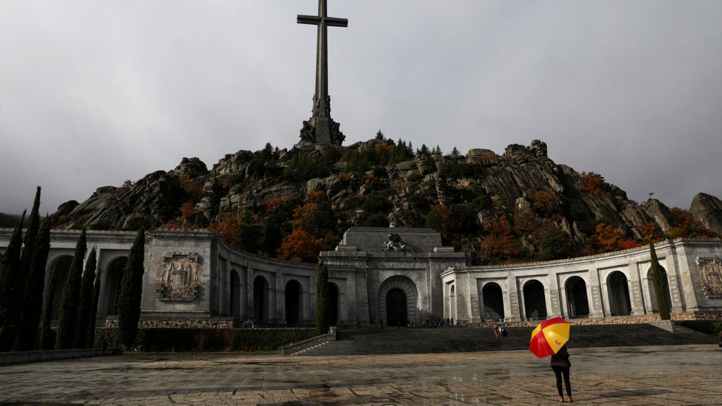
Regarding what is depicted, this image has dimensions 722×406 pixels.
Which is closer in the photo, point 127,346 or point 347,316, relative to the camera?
point 127,346

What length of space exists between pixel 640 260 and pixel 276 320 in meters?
29.5

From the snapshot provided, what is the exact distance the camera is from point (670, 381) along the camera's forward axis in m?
10.5

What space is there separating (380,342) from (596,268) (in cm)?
2175

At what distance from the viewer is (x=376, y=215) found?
70.4 m

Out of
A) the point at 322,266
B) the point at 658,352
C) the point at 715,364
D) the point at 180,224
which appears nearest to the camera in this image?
the point at 715,364

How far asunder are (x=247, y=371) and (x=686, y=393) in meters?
11.6

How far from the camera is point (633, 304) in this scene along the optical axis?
36.5 metres

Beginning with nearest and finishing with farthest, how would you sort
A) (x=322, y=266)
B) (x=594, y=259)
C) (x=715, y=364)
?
(x=715, y=364) → (x=322, y=266) → (x=594, y=259)

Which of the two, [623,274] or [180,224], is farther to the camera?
[180,224]

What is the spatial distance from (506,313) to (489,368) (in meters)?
28.9

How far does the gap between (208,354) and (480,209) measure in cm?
5431

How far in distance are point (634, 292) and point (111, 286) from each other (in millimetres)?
40512

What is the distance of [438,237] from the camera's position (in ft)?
163

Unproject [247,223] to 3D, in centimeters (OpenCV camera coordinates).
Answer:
(-1539, 283, 6281)

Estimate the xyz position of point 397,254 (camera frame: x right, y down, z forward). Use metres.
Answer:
(3.68, 5.13, 46.56)

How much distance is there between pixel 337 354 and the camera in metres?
25.9

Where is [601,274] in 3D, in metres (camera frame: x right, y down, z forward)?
(20.15, 5.95, 38.94)

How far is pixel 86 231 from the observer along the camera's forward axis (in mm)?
31844

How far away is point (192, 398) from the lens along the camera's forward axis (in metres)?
8.88

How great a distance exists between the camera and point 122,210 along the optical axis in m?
71.2

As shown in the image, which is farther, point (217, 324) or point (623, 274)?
point (623, 274)

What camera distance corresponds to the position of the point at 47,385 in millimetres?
11258
